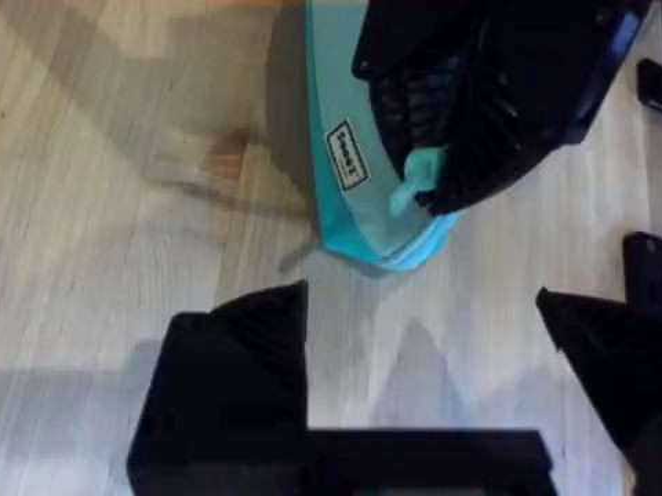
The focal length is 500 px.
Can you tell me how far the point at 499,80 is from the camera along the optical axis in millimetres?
162

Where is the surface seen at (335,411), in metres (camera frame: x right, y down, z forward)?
(0.002, 0.086, 0.263)

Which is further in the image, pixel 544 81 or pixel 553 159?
pixel 553 159

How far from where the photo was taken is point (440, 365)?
0.968ft

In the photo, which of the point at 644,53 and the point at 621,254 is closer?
the point at 621,254

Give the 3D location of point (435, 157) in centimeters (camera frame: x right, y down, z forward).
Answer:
(4.0, -3.5, 19.4)

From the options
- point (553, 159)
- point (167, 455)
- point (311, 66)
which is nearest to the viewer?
point (167, 455)

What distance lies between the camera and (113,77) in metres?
0.260

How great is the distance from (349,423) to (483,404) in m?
0.087

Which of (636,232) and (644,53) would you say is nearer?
(636,232)

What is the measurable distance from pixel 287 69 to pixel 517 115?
17.8 centimetres

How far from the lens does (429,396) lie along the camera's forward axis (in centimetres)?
28.7

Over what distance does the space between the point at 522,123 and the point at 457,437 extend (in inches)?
4.07

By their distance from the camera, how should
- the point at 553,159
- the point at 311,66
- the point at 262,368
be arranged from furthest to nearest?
the point at 553,159 > the point at 311,66 > the point at 262,368

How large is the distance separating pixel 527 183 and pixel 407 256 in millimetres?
150

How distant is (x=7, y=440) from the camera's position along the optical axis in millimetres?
205

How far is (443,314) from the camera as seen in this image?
0.304m

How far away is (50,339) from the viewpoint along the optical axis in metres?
0.220

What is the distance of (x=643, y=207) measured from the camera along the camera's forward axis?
40.2 cm

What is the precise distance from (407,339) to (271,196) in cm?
11.3

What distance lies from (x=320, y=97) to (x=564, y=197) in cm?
20.9

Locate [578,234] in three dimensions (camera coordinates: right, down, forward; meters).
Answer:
(0.177, -0.009, 0.366)

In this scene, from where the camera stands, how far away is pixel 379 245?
25.3cm
